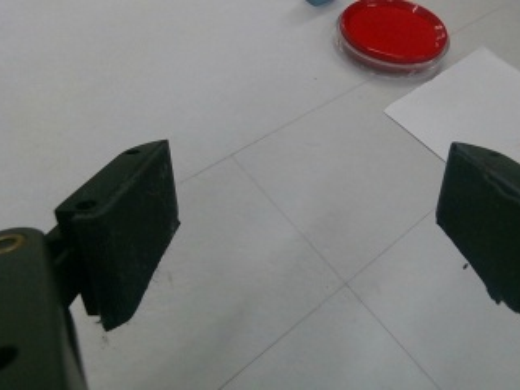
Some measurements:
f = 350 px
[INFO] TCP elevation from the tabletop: 2.6 inches
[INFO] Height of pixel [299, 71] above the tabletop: 0.0 inches
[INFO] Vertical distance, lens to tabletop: 6.1 inches
